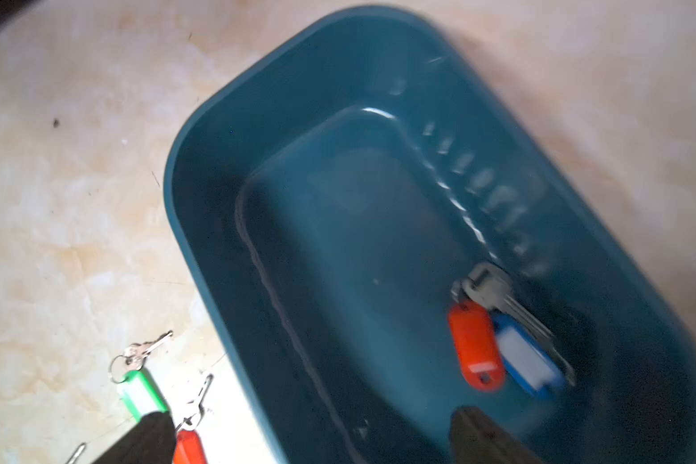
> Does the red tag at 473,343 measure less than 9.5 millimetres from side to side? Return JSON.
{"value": false}
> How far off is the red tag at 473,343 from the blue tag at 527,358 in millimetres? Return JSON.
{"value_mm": 32}
